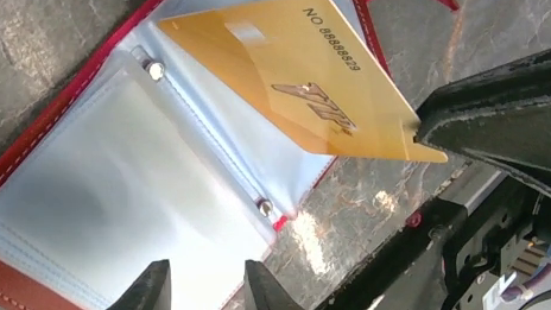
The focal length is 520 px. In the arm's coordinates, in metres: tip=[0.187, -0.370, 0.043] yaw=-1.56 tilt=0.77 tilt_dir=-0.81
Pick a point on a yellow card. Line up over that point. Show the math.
Yellow card: at (280, 46)
Spot straight below the gripper: (159, 240)
Offset right in the image ≈ 0.019 m
Offset up in the image ≈ 0.062 m
Image right, in the arm's axes = (cos(yaw), sin(yaw)) = (cos(-1.56), sin(-1.56)) = (0.011, -1.000)
Image up, in the arm's axes = (-sin(yaw), cos(yaw)) = (1.000, 0.011)
Move = offset right * image right + offset up * image up = 0.019 * (0.011, -1.000) + 0.062 * (1.000, 0.011) = (0.062, -0.018) m
New position = tip + move = (0.187, -0.370) + (0.062, -0.018) = (0.249, -0.388) m
Distance to move = sqrt(0.062^2 + (-0.018)^2) = 0.065 m
Lined up already (within 0.02 m)? 0.065 >= 0.02, so no
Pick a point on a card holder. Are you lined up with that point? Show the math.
Card holder: at (133, 181)
Spot straight below the gripper: (159, 240)
Offset right in the image ≈ -0.010 m
Offset up in the image ≈ 0.023 m
Image right, in the arm's axes = (cos(yaw), sin(yaw)) = (cos(-1.56), sin(-1.56)) = (0.011, -1.000)
Image up, in the arm's axes = (-sin(yaw), cos(yaw)) = (1.000, 0.011)
Move = offset right * image right + offset up * image up = -0.010 * (0.011, -1.000) + 0.023 * (1.000, 0.011) = (0.023, 0.010) m
New position = tip + move = (0.187, -0.370) + (0.023, 0.010) = (0.210, -0.360) m
Distance to move = sqrt(0.023^2 + 0.010^2) = 0.025 m
Lined up (within 0.02 m)? 0.025 >= 0.02, so no
